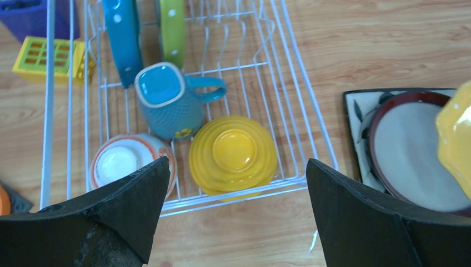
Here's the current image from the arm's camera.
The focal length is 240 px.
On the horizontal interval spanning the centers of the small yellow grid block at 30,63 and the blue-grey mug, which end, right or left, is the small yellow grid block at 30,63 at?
left
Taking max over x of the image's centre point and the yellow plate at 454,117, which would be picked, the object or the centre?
the object
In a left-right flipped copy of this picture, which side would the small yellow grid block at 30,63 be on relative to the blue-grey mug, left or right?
right
